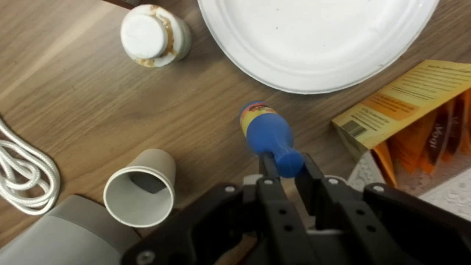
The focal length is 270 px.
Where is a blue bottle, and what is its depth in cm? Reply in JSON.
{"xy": [269, 131], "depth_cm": 17.5}
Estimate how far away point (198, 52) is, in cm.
26.3
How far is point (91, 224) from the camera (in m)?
0.281
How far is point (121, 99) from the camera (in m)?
0.276
